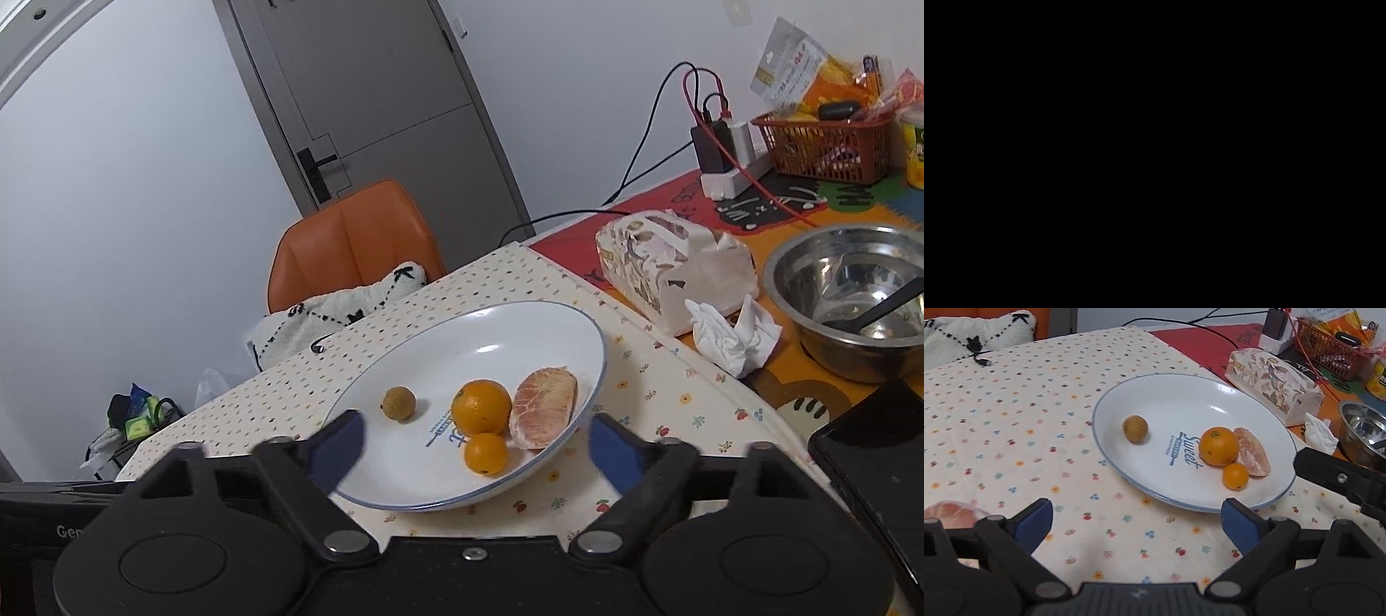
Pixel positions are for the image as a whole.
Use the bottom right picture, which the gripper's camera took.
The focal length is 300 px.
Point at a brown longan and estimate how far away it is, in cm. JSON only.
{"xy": [1135, 429], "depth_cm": 29.1}
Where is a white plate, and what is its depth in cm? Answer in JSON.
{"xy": [1174, 392], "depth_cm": 35.9}
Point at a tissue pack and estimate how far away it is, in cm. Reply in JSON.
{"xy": [1274, 382], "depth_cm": 37.5}
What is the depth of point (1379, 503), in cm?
10.6
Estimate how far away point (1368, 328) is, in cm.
56.6
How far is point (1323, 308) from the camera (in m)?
0.62
